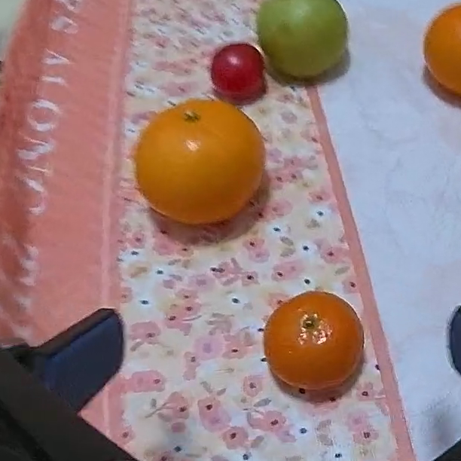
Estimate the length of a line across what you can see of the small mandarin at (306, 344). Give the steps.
Physical span ~ 3.7 cm
Endpoints: (264, 344), (364, 344)
Apparent span = 364 - 264 = 100 px
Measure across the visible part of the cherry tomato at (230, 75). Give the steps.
Physical span ~ 3.1 cm
Endpoints: (210, 78), (265, 70)
Apparent span = sqrt((265 - 210)**2 + (78 - 70)**2) = 56 px
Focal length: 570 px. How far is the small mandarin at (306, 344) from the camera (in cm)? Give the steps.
Distance = focal length * physical span / apparent span = 570 * 3.7 / 100 = 21.1 cm
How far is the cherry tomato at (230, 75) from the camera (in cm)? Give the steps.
Distance = focal length * physical span / apparent span = 570 * 3.1 / 56 = 31.6 cm
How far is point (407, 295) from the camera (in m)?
0.23
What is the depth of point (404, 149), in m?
0.29
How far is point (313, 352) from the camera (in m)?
0.20
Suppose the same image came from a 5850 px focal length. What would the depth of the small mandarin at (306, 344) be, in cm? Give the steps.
Distance = focal length * physical span / apparent span = 5850 * 3.7 / 100 = 216.4 cm
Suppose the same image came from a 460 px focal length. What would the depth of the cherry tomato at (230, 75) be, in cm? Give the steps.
Distance = focal length * physical span / apparent span = 460 * 3.1 / 56 = 25.5 cm
